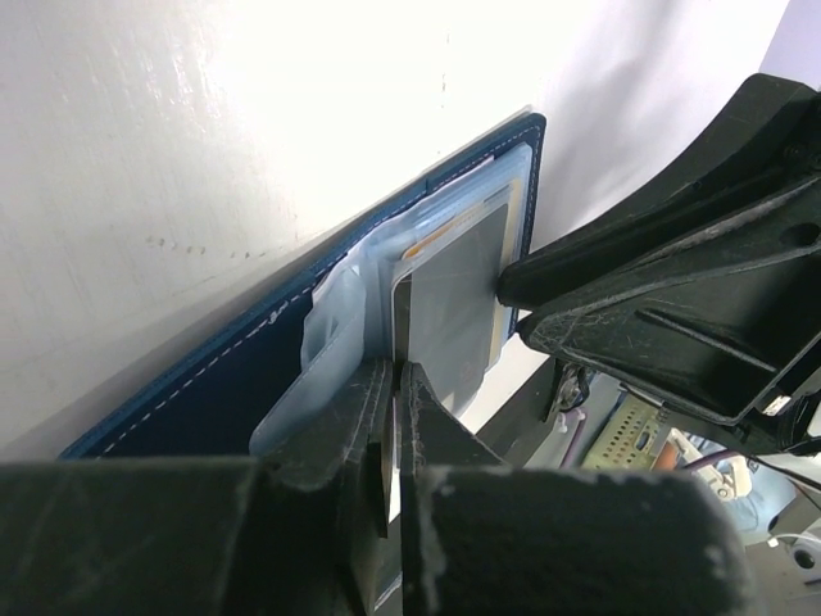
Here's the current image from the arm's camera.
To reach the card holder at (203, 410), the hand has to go left.
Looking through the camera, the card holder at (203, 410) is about 0.105 m away.
